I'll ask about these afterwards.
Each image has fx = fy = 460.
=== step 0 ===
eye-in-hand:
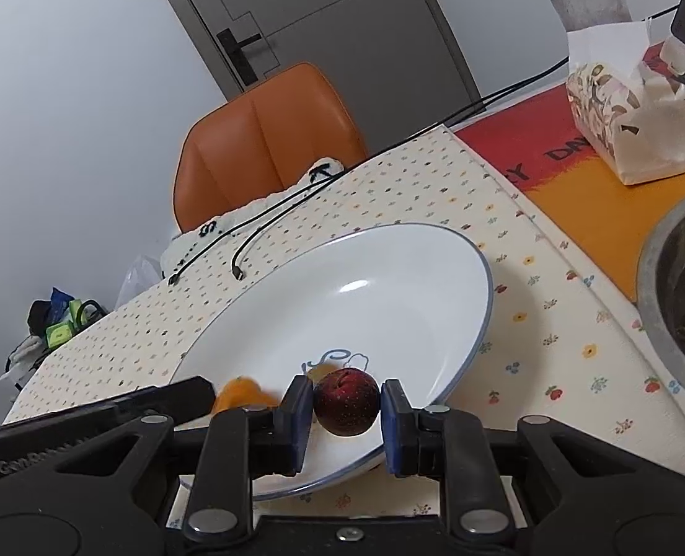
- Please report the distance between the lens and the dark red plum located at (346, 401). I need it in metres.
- 0.13 metres
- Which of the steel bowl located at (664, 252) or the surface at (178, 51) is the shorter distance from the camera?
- the steel bowl located at (664, 252)
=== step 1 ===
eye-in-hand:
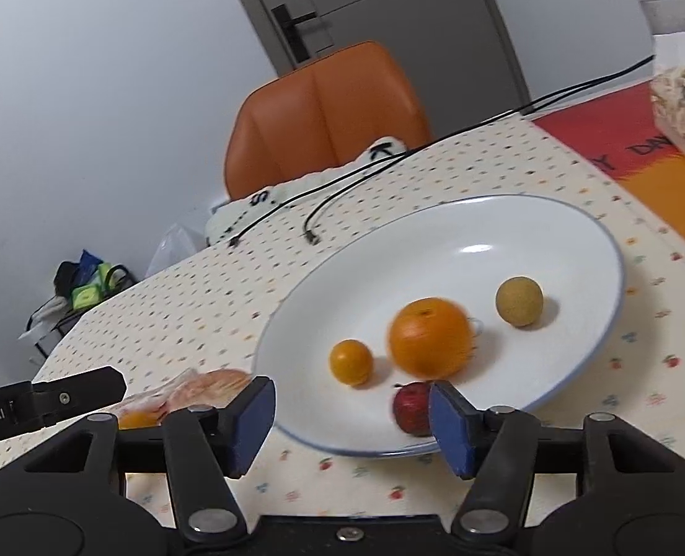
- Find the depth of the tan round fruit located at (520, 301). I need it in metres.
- 0.22 metres
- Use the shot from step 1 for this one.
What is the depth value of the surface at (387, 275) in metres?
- 0.32 metres
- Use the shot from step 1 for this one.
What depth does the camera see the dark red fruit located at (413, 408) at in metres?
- 0.19 metres
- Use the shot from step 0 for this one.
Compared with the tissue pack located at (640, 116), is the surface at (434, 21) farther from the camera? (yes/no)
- yes
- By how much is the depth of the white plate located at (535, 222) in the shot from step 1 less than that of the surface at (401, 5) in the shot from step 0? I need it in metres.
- 1.26 metres
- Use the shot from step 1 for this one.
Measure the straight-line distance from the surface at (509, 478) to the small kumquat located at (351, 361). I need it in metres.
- 0.18 metres
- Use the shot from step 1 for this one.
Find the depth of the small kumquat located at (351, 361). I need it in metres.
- 0.25 metres
